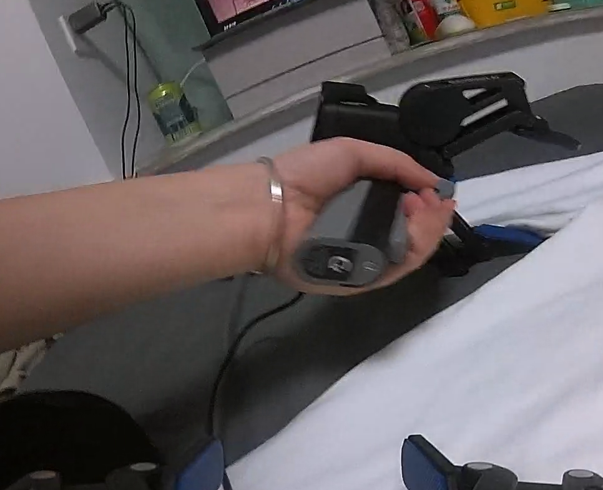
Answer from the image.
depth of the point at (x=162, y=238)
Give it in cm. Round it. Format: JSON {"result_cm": 23}
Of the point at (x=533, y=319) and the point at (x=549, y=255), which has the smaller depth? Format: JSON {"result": "point at (x=533, y=319)"}
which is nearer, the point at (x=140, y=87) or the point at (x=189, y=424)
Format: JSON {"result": "point at (x=189, y=424)"}
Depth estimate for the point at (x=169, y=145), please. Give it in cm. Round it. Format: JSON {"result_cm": 78}
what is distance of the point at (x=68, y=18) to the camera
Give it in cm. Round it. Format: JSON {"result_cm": 73}
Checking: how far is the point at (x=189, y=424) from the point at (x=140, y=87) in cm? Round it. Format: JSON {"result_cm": 89}
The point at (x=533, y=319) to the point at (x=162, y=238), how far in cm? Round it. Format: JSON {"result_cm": 22}
